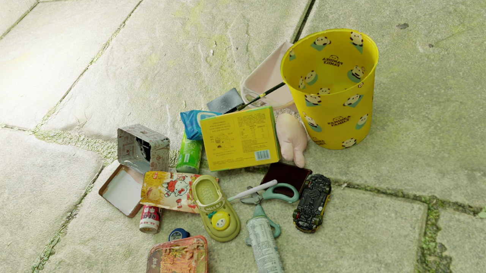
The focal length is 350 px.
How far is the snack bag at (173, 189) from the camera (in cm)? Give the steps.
Endpoints: (140, 201), (198, 208)
True size ≈ 16.7 cm
Size in pixels = √((198 − 140)² + (208 − 201)²) = 58 px
Distance from the camera = focal length × true size ÷ size in pixels = 350 × 16.7 ÷ 58 = 100.8 cm
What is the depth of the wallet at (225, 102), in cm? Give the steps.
Endpoints: (209, 110), (238, 93)
True size ≈ 11.8 cm
Size in pixels = √((238 − 209)² + (110 − 93)²) = 34 px
Distance from the camera = focal length × true size ÷ size in pixels = 350 × 11.8 ÷ 34 = 121.5 cm
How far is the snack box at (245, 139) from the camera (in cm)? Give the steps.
Endpoints: (204, 146), (276, 133)
True size ≈ 21.1 cm
Size in pixels = √((276 − 204)² + (146 − 133)²) = 73 px
Distance from the camera = focal length × true size ÷ size in pixels = 350 × 21.1 ÷ 73 = 101.2 cm
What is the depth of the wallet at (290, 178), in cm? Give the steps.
Endpoints: (260, 183), (312, 171)
True size ≈ 14.6 cm
Size in pixels = √((312 − 260)² + (183 − 171)²) = 53 px
Distance from the camera = focal length × true size ÷ size in pixels = 350 × 14.6 ÷ 53 = 96.4 cm
